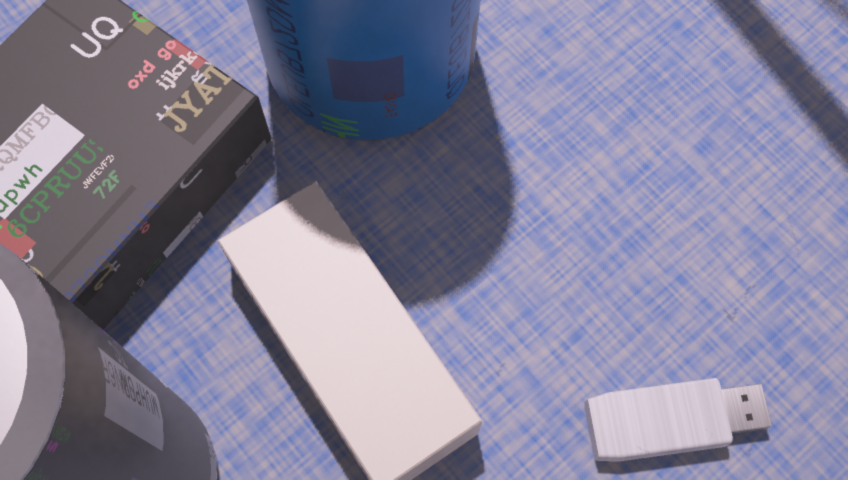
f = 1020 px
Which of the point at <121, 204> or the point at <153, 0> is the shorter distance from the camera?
I'd say the point at <121, 204>.
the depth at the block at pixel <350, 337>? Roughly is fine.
The camera is 27 cm from the block at pixel <350, 337>.
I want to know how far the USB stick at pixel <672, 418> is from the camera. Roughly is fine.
The USB stick at pixel <672, 418> sits about 28 cm away.
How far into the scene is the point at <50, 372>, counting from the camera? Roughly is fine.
Depth: 15 cm.
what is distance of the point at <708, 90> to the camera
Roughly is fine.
It's roughly 32 cm from the lens.
